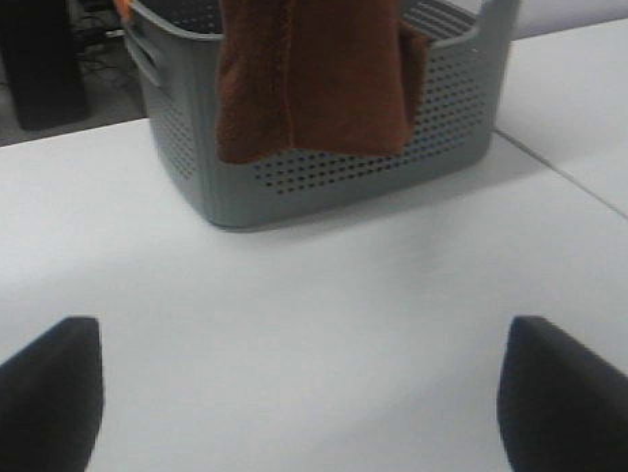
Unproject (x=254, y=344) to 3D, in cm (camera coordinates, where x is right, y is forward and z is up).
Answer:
(-4.4, 50.7, -8.0)

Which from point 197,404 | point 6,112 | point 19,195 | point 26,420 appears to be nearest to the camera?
point 26,420

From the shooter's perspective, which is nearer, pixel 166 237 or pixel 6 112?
pixel 166 237

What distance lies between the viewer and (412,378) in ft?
1.587

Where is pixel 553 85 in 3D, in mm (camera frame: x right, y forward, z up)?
(299, 846, 188)

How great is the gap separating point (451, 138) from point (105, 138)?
37.1 centimetres

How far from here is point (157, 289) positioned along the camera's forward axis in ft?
1.810

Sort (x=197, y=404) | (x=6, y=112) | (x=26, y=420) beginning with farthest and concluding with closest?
(x=6, y=112)
(x=197, y=404)
(x=26, y=420)

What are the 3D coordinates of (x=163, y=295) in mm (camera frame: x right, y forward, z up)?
(-120, 546, -48)

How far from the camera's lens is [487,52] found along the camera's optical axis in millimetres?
627

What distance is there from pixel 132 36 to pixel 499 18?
0.329m

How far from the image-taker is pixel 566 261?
0.582 m

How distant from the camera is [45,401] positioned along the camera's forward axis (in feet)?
0.315

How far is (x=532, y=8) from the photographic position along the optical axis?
1.055 meters

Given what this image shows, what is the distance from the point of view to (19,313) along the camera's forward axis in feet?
1.739

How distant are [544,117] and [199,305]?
46.9 centimetres

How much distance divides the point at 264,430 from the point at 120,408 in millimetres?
98

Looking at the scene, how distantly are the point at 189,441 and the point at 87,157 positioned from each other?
0.374 meters

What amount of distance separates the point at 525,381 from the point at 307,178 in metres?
0.501

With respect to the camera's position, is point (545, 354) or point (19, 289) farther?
point (19, 289)

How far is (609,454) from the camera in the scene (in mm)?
88

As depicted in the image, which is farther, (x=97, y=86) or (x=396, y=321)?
(x=97, y=86)

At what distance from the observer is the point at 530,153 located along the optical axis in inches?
28.35
